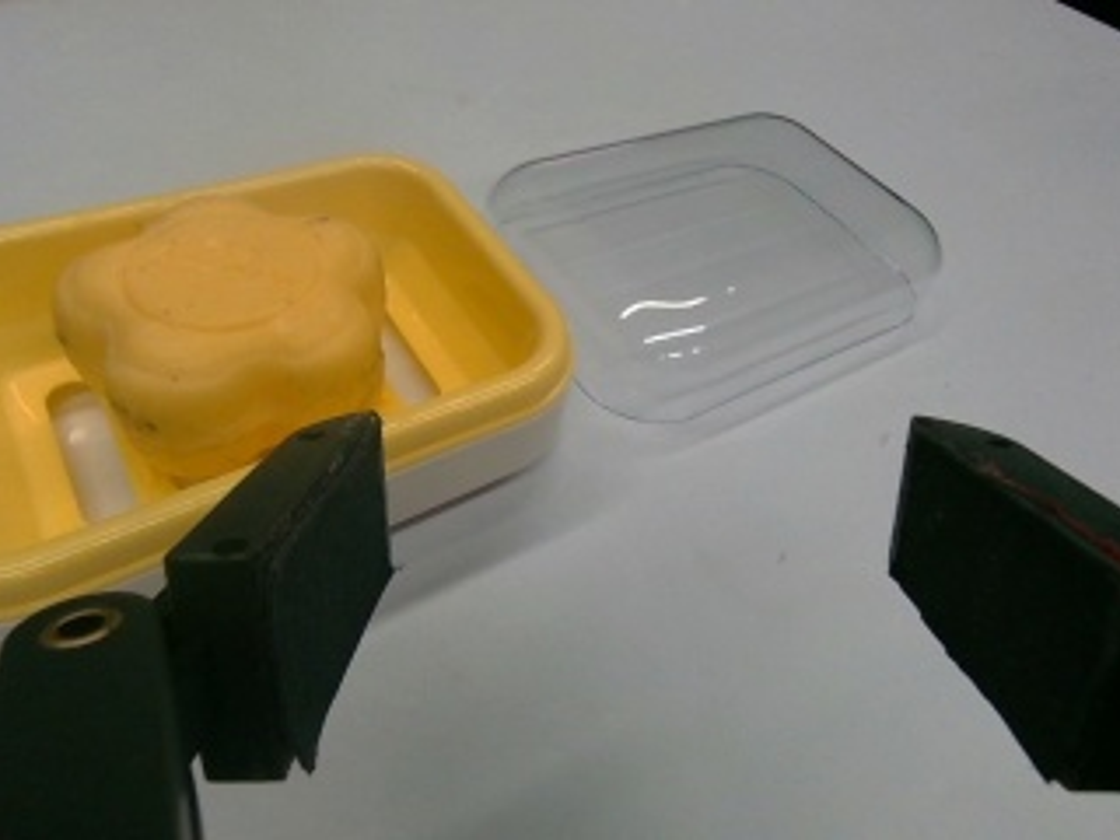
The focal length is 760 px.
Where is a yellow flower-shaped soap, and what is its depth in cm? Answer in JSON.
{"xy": [218, 313], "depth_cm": 14.1}
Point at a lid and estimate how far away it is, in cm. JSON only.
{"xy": [733, 257], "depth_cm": 25.4}
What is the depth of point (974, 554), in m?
0.081
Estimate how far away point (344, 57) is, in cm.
30.4
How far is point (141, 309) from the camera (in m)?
0.139
